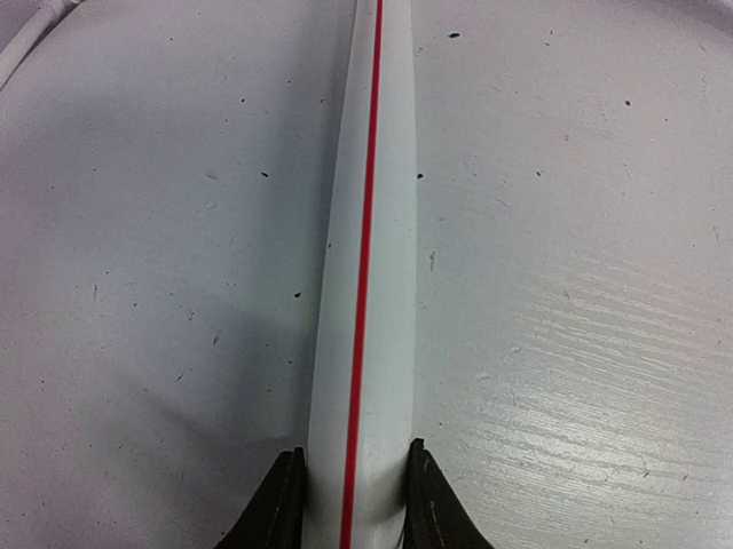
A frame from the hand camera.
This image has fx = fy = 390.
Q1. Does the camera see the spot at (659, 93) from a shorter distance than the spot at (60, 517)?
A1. Nope

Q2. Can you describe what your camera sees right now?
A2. A long white tube with a red line along its length runs up the middle of the view, with its near end between two black gripper fingers. Beneath it is a pale surface scattered with dark specks and scuffs. Part of another white, tube-like object shows in the top left corner.

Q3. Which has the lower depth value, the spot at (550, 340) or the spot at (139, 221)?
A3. The spot at (550, 340)

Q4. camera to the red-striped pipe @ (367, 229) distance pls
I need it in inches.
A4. 4.6in

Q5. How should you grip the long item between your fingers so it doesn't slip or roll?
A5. Squeeze firmly and evenly from both sides

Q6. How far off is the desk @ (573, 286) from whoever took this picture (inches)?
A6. 4.3in

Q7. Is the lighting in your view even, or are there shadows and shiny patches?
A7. Uneven, with shadows and a glare patch

